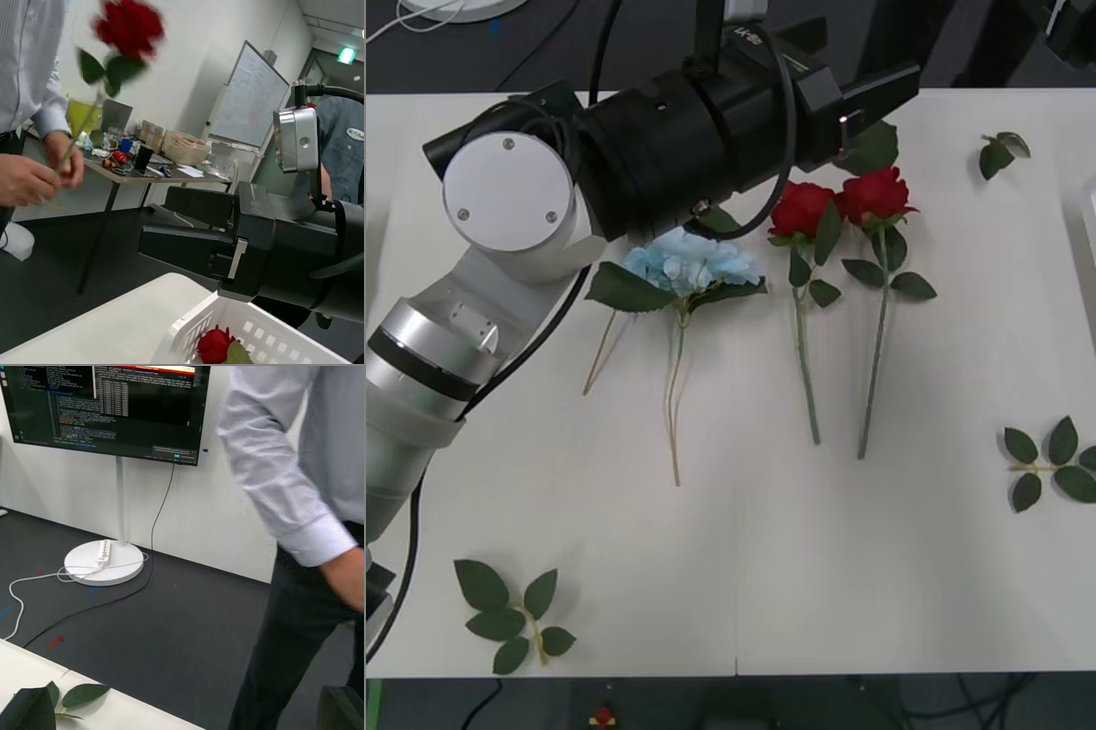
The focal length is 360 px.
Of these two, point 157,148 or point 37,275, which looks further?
point 157,148

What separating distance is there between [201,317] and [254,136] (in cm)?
415.4

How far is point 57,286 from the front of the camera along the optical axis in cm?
196.0

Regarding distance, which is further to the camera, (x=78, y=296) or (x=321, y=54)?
(x=321, y=54)

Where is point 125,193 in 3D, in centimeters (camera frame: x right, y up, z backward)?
(-52.9, -11.4, -342.5)

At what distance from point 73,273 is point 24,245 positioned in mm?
334

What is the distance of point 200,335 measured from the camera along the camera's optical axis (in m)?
0.65

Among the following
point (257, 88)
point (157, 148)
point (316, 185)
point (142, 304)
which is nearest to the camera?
point (316, 185)

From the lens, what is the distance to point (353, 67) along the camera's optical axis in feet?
17.00

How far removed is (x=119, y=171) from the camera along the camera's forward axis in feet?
6.58

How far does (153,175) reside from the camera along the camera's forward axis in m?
2.24

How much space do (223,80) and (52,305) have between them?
2793 mm

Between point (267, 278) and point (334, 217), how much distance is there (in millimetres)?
67

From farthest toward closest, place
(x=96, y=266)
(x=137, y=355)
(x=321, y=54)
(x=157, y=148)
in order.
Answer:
(x=321, y=54), (x=157, y=148), (x=96, y=266), (x=137, y=355)

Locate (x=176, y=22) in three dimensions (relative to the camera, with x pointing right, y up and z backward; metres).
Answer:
(-0.042, 1.217, -2.909)

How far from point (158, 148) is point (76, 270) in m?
1.19

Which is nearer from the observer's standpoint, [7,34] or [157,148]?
[7,34]

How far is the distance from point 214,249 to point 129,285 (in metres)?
2.15

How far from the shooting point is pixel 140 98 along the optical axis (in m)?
2.92

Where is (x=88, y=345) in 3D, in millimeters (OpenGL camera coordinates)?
(-159, -277, -585)

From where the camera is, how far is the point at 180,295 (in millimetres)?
868

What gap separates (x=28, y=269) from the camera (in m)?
2.01

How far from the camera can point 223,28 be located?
344.0 cm
